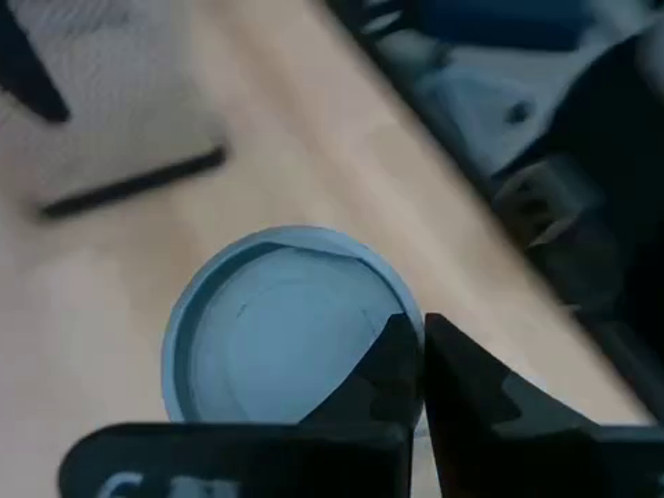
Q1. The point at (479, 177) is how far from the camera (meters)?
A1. 0.328

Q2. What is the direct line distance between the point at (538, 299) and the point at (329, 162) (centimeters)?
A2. 17.7

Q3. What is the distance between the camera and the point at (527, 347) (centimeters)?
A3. 27.3

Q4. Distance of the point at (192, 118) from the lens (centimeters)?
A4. 29.4

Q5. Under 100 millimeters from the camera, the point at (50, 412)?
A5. Nope.

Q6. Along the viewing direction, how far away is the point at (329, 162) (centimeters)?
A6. 33.5

